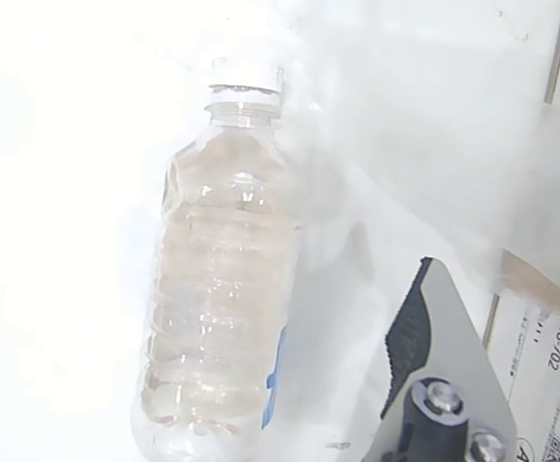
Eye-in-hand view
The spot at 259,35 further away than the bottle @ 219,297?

Yes

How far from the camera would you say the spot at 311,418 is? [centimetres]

27.1 centimetres

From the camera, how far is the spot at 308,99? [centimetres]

23.6 centimetres

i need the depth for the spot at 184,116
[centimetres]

22.9 centimetres

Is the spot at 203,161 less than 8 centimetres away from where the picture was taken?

No

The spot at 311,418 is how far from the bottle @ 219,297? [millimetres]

121 millimetres

